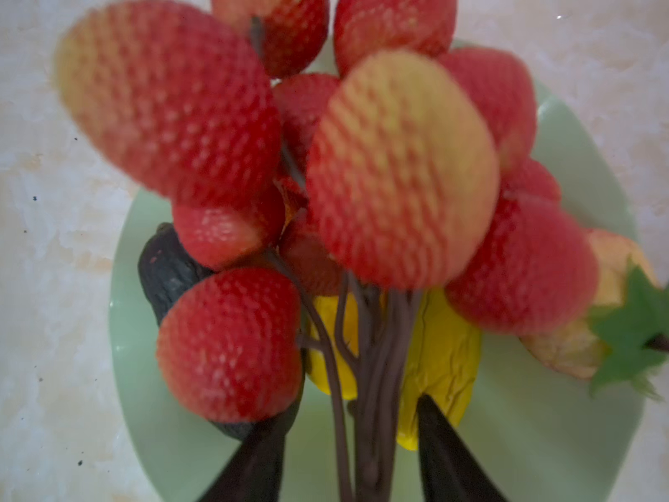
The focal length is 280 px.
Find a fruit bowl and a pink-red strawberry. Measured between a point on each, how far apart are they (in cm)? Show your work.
Fruit bowl: at (548, 440), depth: about 12.0 cm
Pink-red strawberry: at (227, 351), depth: about 6.5 cm
Offset across the image: about 12.5 cm
Depth offset = 12.0 - 6.5 = 5.5 cm
Straight-line distance = sqrt(offset across the image^2 + depth offset^2) = sqrt(12.5^2 + 5.5^2) = 13.7 cm
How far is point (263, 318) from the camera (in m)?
0.070
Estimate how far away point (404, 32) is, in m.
0.071
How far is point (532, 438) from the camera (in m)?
0.123
